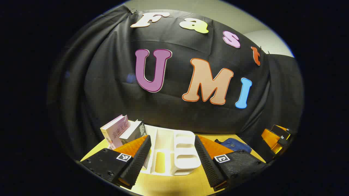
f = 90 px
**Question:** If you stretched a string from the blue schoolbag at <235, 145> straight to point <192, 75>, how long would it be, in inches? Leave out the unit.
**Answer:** 23.9

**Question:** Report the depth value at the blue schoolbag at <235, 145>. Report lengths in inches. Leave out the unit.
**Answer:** 16.1

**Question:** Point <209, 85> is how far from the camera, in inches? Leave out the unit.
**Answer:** 20.4

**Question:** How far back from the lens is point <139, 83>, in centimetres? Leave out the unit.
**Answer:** 53.3

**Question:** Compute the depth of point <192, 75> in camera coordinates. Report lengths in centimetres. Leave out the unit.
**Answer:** 50.5

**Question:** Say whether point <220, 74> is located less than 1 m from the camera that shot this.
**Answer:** yes

